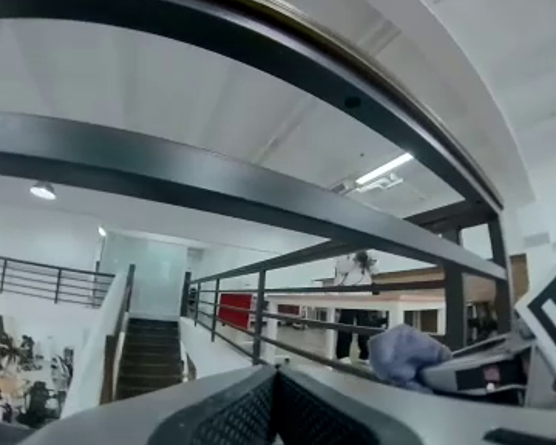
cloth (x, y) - 405,353
